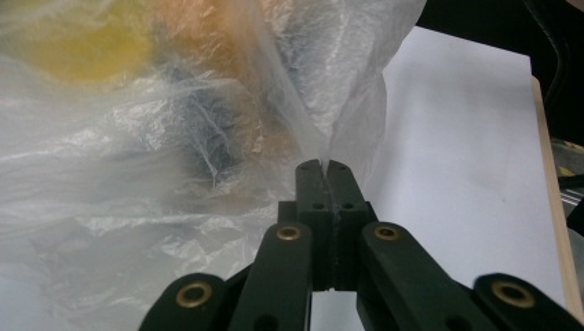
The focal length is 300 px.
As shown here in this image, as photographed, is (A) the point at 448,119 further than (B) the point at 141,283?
Yes

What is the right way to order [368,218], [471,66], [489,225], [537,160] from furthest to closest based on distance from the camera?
[471,66]
[537,160]
[489,225]
[368,218]

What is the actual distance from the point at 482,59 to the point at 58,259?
1.734 ft

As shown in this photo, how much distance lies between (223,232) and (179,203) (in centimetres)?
3.8

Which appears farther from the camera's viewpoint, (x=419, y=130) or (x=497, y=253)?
(x=419, y=130)

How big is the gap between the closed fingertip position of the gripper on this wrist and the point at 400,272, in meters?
0.057

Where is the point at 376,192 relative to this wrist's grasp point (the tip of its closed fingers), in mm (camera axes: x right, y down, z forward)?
(58, 14, 124)

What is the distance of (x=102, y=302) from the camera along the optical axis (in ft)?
0.555

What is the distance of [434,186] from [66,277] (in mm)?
267

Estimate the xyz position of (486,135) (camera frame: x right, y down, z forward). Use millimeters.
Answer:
(200, -31, 305)

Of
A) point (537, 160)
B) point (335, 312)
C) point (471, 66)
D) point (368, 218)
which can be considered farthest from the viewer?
point (471, 66)

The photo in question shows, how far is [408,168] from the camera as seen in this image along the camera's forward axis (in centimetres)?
26.1

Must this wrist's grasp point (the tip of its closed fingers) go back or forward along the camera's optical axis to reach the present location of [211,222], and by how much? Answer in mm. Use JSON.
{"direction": "forward", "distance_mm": 84}

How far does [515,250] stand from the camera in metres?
0.215

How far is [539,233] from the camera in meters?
0.228

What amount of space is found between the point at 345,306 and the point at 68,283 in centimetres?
16.3

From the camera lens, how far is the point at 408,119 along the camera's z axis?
1.018 feet

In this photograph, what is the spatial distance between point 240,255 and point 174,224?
0.050 metres

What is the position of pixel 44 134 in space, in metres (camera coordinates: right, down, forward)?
(-0.189, -0.024, 0.226)

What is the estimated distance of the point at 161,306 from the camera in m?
0.053

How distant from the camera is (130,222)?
19.8 cm

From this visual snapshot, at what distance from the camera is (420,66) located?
1.288 feet

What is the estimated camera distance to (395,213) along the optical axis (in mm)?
226

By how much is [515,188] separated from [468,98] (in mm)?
136

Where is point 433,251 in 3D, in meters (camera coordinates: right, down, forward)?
(0.098, 0.060, 0.207)

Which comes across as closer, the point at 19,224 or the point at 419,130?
the point at 19,224

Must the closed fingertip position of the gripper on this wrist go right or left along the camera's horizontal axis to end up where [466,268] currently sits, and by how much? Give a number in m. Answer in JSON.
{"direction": "right", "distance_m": 0.109}
